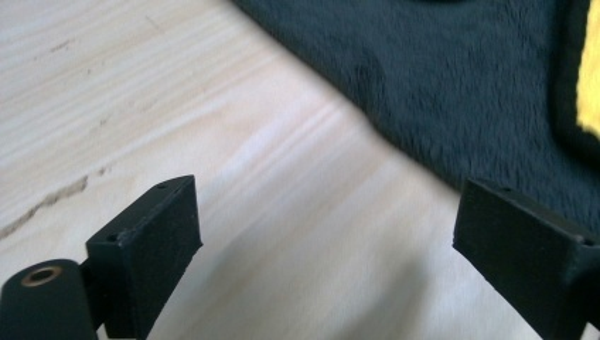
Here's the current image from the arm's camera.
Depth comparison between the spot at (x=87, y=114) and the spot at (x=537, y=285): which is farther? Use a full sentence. Of the spot at (x=87, y=114) and the spot at (x=537, y=285), the one with the larger depth is the spot at (x=87, y=114).
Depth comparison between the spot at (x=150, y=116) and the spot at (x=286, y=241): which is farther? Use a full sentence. Of the spot at (x=150, y=116) and the spot at (x=286, y=241), the one with the larger depth is the spot at (x=150, y=116).
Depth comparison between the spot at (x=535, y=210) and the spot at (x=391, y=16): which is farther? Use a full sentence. Of the spot at (x=535, y=210) and the spot at (x=391, y=16), the one with the larger depth is the spot at (x=391, y=16).
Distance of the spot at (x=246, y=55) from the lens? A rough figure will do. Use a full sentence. The spot at (x=246, y=55) is at a depth of 16 cm.
